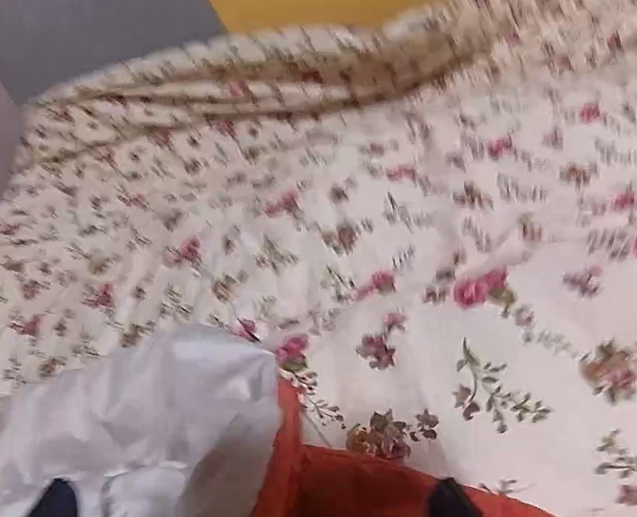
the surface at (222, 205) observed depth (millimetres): 426
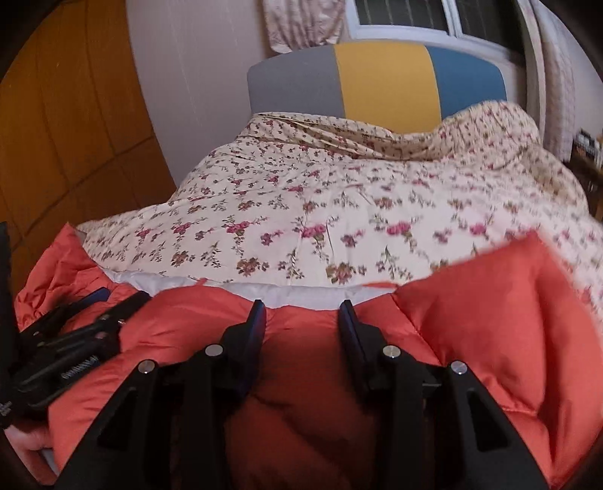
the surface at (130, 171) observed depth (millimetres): 1139
